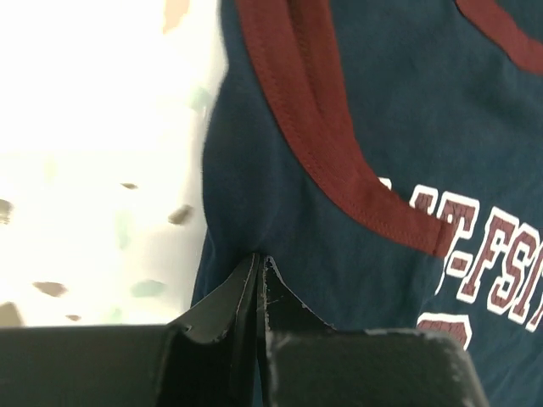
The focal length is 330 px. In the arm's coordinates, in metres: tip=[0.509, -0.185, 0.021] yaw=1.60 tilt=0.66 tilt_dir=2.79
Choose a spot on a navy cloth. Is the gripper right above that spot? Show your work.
Navy cloth: at (365, 110)
Spot straight below the gripper: (257, 258)
Offset right in the picture ≈ 0.051 m
Offset up in the picture ≈ 0.066 m
Picture right, in the arm's axes = (cos(yaw), sin(yaw)) = (cos(1.60), sin(1.60)) = (-0.029, 1.000)
Picture up, in the arm's axes = (-sin(yaw), cos(yaw)) = (-1.000, -0.029)
Move = offset right * picture right + offset up * picture up = 0.051 * (-0.029, 1.000) + 0.066 * (-1.000, -0.029) = (-0.067, 0.049) m
Goal = tip + move = (0.509, -0.185) + (-0.067, 0.049) = (0.442, -0.136) m
Distance to move = sqrt((-0.067)^2 + 0.049^2) = 0.083 m
Lined up (within 0.02 m)? 0.083 >= 0.02, so no
